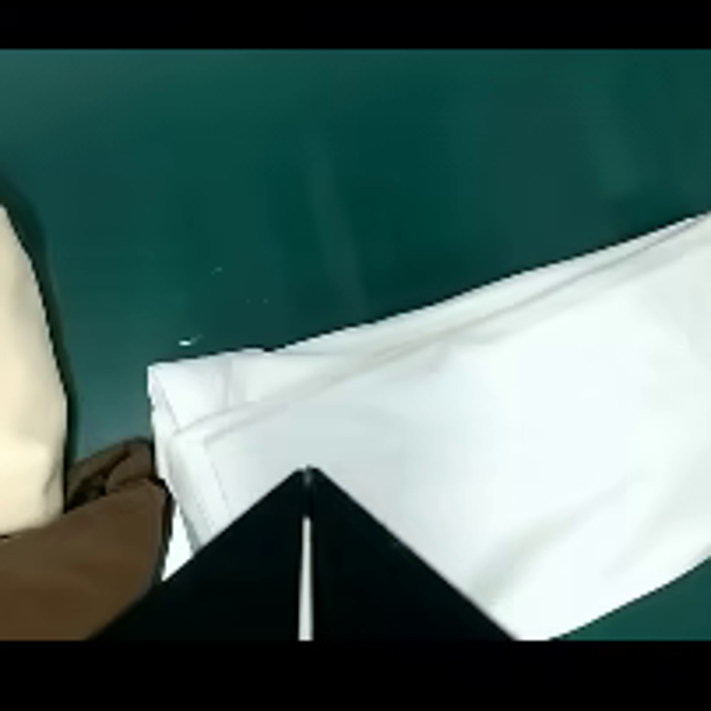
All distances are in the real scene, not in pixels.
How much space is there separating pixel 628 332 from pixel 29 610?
1.040ft

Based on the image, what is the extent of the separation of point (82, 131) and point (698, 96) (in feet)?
1.12

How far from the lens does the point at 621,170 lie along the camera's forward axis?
1.547 ft

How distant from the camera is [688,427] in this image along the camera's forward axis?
43.9 centimetres

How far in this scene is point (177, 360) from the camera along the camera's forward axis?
0.43m

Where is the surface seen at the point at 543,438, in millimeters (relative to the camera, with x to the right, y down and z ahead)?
(94, 41, 427)

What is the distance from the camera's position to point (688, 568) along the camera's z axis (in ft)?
1.42

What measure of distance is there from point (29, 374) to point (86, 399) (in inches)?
1.49

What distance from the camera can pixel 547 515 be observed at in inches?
16.66

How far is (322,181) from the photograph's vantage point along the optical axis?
456mm

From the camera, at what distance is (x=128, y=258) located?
43.9 cm

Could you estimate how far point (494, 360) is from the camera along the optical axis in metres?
0.43

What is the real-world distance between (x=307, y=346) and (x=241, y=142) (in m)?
0.12

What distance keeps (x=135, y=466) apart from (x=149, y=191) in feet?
0.48

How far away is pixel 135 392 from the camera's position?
1.403 ft

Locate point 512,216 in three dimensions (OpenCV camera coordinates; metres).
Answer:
(0.084, -0.075, 0.461)

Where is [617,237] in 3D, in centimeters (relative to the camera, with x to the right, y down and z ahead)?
(14.2, -6.4, 46.4)

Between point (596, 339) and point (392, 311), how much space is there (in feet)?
0.34
